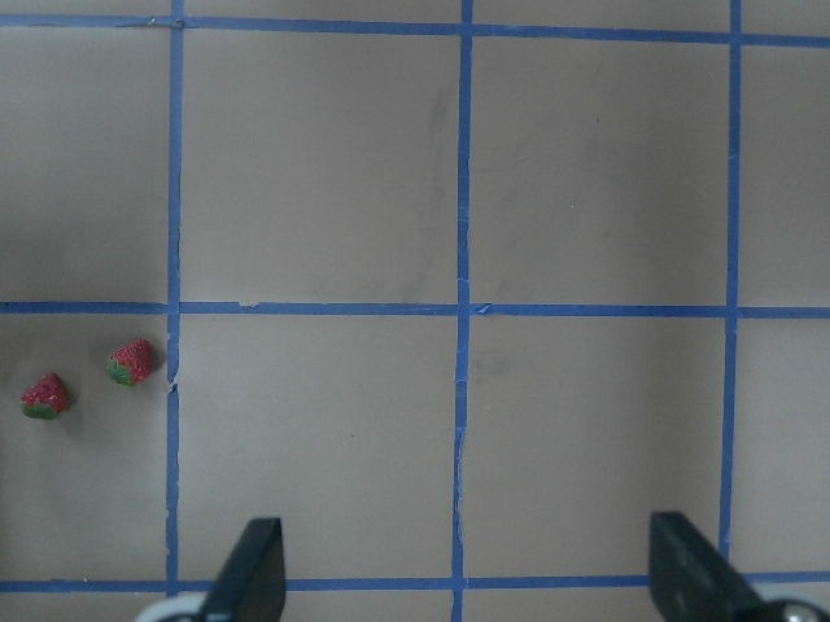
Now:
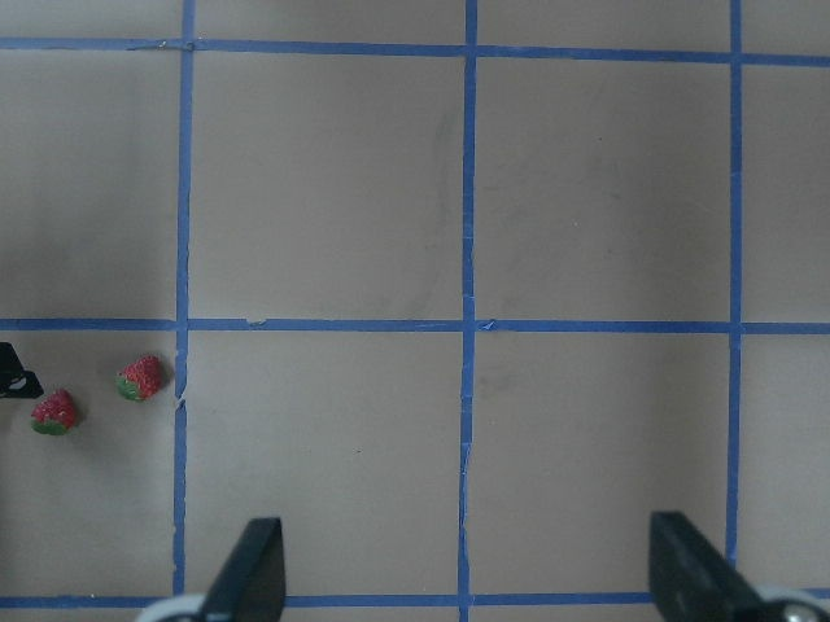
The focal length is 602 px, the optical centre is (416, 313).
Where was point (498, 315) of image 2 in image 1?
[494, 299]
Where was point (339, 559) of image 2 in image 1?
[333, 543]
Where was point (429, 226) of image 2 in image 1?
[424, 208]
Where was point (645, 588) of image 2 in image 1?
[641, 573]
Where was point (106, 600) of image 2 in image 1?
[100, 584]
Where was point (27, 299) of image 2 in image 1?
[16, 282]
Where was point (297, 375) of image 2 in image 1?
[290, 359]
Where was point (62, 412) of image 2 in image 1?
[53, 396]
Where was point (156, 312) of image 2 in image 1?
[147, 296]
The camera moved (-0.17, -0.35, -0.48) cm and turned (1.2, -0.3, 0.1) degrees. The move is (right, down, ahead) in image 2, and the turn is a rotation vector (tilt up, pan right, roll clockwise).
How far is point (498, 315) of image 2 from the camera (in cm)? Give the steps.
Match in image 1: (494, 299)
Lens distortion: small
Corrected for the turn = (494, 299) rotated by (-1.2, 0.3, -0.1) degrees = (497, 311)
Parallax in y = 311 - 315 = -4 px, too small to triangulate
Depth by eye ≈ 52.1 cm
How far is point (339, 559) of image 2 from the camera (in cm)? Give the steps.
Match in image 1: (333, 543)
Lens distortion: small
Corrected for the turn = (333, 543) rotated by (-1.2, 0.3, -0.1) degrees = (336, 558)
Parallax in x = 336 - 339 = -3 px, too small to triangulate
Depth by eye ≈ 51.7 cm
